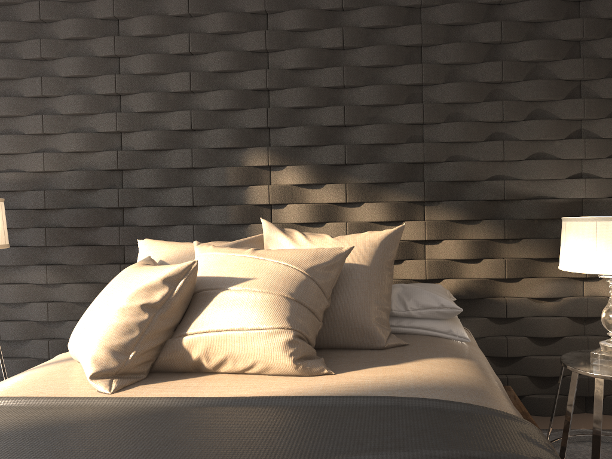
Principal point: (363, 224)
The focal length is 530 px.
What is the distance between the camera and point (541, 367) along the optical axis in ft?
8.68

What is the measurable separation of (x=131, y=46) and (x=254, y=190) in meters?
1.00

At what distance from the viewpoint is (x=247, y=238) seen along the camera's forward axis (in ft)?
7.42

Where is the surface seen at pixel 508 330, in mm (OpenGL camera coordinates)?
(740, -543, -2696)

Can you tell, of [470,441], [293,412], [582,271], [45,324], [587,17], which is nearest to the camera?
[470,441]

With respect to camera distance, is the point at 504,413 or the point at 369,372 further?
the point at 369,372

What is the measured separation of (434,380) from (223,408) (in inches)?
25.3

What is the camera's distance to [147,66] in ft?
8.98

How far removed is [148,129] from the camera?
2.78 m

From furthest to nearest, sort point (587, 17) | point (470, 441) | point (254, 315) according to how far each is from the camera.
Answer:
point (587, 17), point (254, 315), point (470, 441)

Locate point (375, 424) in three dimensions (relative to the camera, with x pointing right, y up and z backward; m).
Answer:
(0.03, -0.47, -1.23)

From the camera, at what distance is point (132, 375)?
165 cm

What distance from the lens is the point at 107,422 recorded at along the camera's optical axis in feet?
4.16

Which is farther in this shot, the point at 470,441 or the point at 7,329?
the point at 7,329

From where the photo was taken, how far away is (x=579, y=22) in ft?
8.59

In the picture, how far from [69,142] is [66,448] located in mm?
2088

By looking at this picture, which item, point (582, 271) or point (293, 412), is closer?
point (293, 412)

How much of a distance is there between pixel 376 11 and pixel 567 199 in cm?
136

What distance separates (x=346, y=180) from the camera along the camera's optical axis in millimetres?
2733

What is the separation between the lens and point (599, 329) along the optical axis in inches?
105

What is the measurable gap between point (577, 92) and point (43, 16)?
2801mm

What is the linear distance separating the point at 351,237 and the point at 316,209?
1.94 ft

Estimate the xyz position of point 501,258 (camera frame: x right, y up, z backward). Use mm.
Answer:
(704, -175, -2695)
